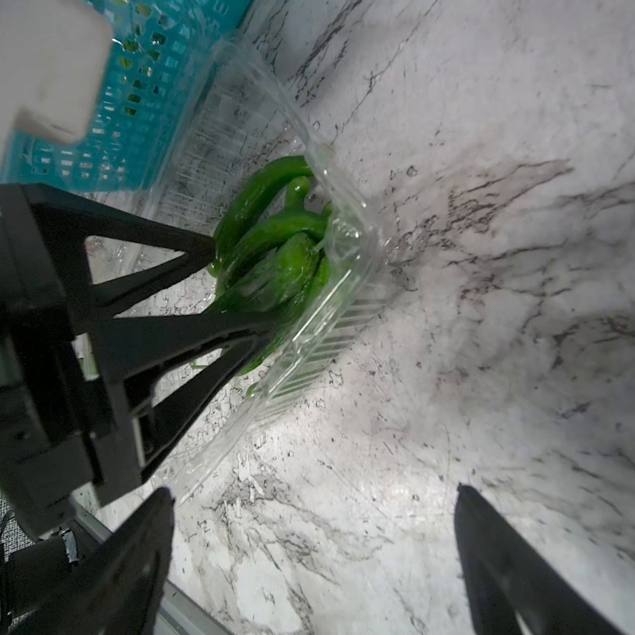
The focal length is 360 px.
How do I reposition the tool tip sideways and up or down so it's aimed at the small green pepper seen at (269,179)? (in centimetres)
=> left 2.3 centimetres / up 6.2 centimetres
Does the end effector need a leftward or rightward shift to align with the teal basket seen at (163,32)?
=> left
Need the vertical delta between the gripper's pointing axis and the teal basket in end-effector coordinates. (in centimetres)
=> up 13.1 centimetres
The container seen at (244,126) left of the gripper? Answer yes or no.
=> yes
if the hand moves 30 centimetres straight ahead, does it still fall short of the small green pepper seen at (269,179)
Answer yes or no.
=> no
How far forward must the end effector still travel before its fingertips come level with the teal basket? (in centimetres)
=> 19.9 centimetres
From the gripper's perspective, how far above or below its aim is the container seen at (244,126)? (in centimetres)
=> up 8.2 centimetres
